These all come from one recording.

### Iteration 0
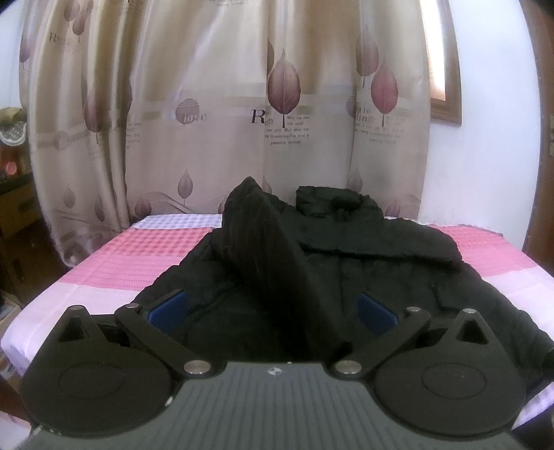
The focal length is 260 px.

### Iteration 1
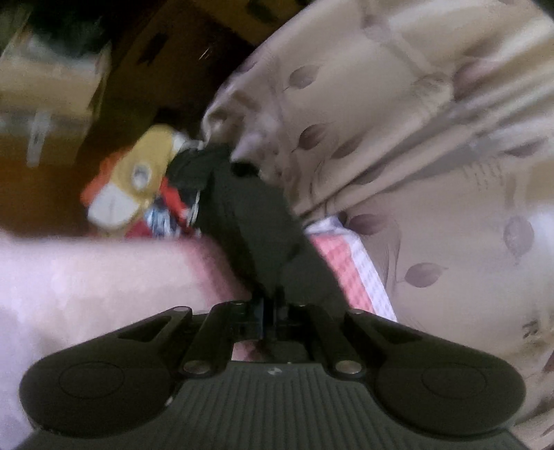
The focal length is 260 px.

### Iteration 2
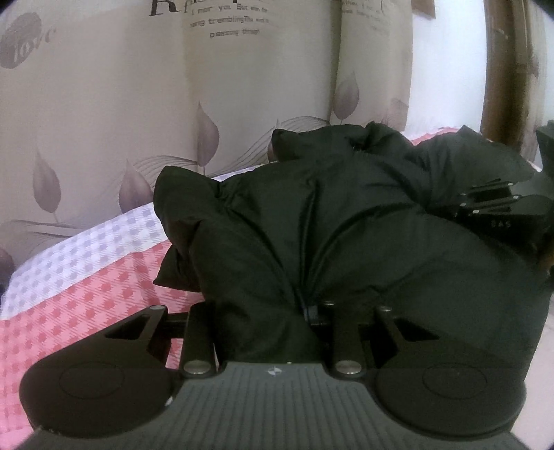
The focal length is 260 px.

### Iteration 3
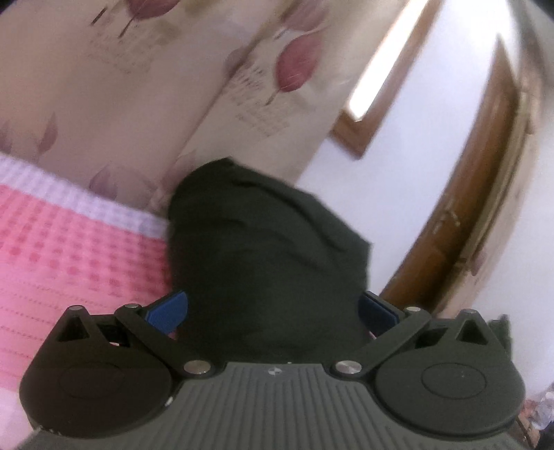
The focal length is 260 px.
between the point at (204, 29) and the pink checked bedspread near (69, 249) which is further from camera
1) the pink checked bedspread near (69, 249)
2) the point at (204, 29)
2

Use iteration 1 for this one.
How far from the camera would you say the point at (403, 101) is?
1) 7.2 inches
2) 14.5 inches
2

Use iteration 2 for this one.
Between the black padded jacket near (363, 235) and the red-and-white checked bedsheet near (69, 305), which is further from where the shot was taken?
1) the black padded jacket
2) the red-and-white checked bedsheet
2

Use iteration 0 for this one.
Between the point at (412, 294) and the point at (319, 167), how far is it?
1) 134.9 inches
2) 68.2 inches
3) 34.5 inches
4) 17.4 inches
4

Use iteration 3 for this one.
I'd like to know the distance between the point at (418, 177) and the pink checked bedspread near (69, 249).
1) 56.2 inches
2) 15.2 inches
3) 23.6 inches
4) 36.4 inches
4

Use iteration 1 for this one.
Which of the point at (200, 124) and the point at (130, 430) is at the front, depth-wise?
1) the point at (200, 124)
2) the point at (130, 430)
2

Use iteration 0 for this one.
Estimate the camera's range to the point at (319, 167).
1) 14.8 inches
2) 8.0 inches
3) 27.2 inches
3

